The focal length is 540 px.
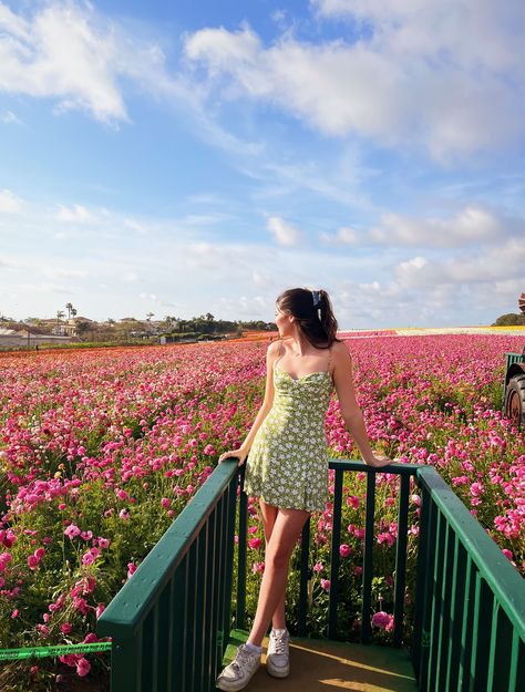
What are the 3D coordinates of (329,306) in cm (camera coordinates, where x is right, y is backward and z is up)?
(33, -263, 20)

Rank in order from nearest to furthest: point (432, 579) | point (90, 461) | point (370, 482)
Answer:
point (432, 579), point (370, 482), point (90, 461)

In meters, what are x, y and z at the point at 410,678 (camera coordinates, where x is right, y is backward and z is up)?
(0.74, -2.68, -1.66)

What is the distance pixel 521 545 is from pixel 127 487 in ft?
10.2

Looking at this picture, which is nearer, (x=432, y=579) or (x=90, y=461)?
(x=432, y=579)

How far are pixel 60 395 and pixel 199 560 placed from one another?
24.9 feet

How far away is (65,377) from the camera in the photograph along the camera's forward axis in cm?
1280

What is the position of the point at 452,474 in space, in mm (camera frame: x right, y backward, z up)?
(1751, -4957, -1184)

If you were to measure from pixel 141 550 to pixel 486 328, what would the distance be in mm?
47563

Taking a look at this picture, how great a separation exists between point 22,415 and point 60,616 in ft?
17.5

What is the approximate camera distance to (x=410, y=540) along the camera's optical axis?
371cm

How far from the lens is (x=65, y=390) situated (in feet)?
32.5

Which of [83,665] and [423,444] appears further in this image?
[423,444]

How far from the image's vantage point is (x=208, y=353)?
725 inches

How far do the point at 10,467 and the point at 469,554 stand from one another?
15.2 feet

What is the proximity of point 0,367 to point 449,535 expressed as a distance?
17473mm

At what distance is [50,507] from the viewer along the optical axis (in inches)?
165

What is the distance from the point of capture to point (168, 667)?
5.42ft

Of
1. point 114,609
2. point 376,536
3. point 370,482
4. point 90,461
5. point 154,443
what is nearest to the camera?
point 114,609

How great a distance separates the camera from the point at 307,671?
2.72m

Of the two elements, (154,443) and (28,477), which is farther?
(154,443)

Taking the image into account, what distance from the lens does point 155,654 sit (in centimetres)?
147

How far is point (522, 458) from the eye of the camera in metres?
4.93
